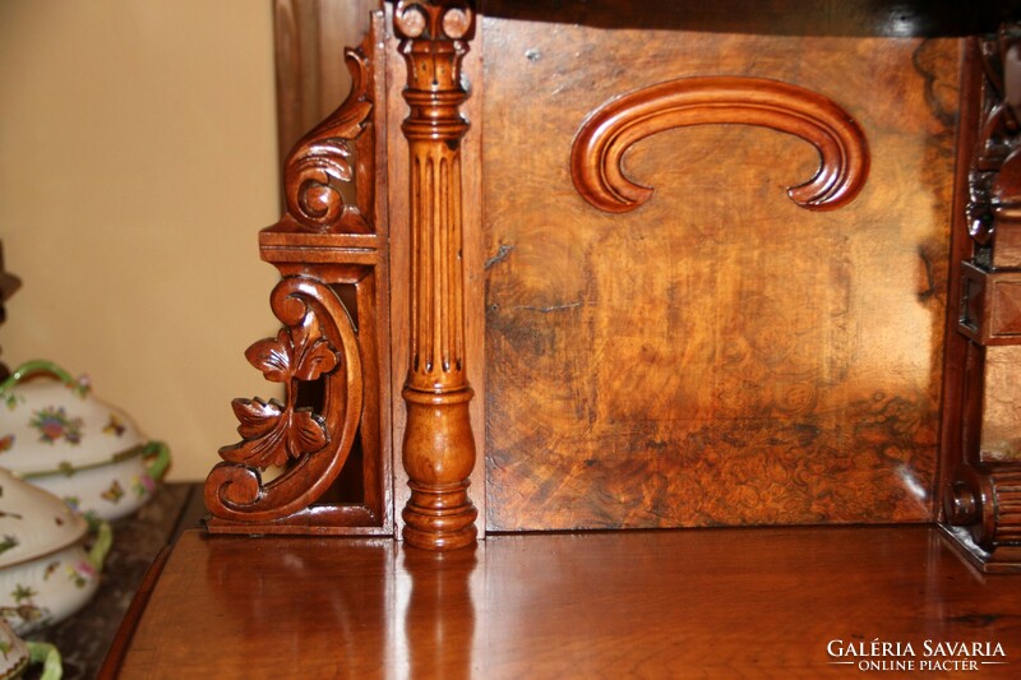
As far as I can tell, the carved scroll ornament near <719, 110> is 1.63 m from the camera.
The carved wooden bracket near <320, 338> and the carved floral motif near <292, 421> sit about 0.07 m from each other.
The carved floral motif near <292, 421> has a depth from the camera of 1.65 m.
The point at <913, 452> lies at roughly 1.70 m from the camera.
Seen from the camera, the point at <388, 348> lies at a depth of 1.65 m.
As far as I can tell, the carved wooden bracket near <320, 338> is 1.64 m from the camera.
